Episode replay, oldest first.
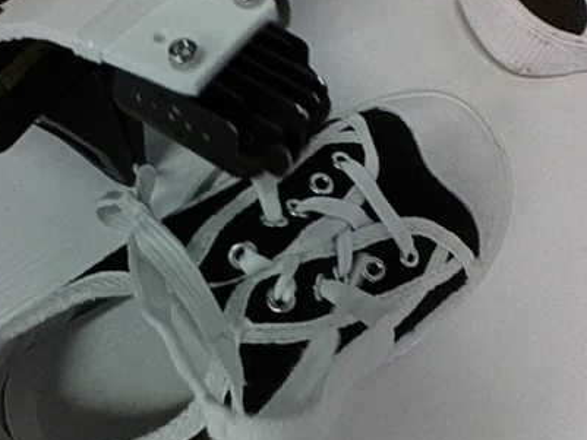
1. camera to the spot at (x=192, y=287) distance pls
It's roughly 5.1 inches from the lens.
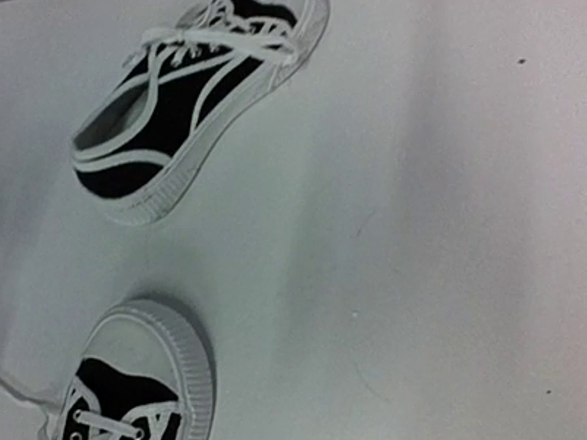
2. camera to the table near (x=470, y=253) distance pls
12.6 inches or so.
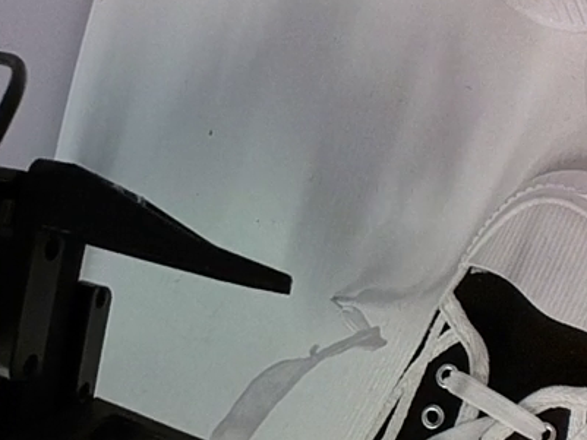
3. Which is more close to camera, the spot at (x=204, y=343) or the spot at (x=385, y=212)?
The spot at (x=385, y=212) is closer.
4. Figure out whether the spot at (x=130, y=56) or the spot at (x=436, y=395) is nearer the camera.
The spot at (x=436, y=395), by the look of it.
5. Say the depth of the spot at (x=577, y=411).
Roughly 5.5 inches.
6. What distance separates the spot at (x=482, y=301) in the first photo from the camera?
Looks like 8.8 inches.
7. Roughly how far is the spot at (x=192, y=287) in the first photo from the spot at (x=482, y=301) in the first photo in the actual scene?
5.9 inches
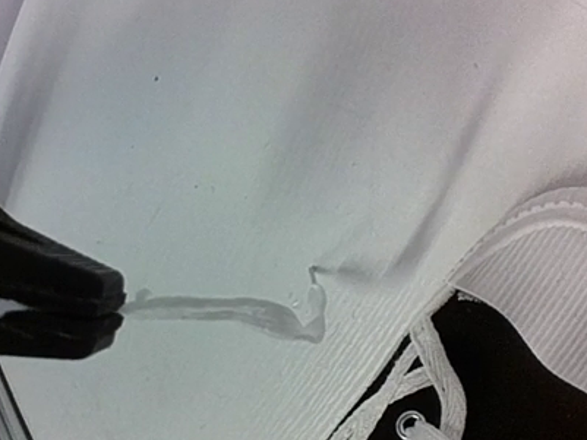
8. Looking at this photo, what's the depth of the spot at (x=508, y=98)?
Roughly 6.8 inches from the viewpoint.
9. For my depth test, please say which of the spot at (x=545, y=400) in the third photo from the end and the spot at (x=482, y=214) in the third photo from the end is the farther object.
The farther one is the spot at (x=482, y=214) in the third photo from the end.
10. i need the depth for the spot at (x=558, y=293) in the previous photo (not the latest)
Approximately 6.1 inches.
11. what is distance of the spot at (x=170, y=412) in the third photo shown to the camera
Looks like 15.1 inches.
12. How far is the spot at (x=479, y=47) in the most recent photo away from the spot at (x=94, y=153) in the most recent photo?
Looks like 10.7 inches.
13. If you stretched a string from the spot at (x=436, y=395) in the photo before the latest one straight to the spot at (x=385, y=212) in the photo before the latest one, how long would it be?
Roughly 4.2 inches in a straight line.
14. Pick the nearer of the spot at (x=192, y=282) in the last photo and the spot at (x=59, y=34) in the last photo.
It's the spot at (x=192, y=282) in the last photo.
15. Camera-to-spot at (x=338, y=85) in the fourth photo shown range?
Approximately 8.6 inches.
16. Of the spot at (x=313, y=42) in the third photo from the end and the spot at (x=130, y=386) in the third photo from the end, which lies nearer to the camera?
It's the spot at (x=130, y=386) in the third photo from the end.
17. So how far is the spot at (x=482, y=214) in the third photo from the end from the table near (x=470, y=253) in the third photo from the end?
The distance is about 1.1 inches.
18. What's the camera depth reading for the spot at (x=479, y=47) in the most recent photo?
It's 7.1 inches away.
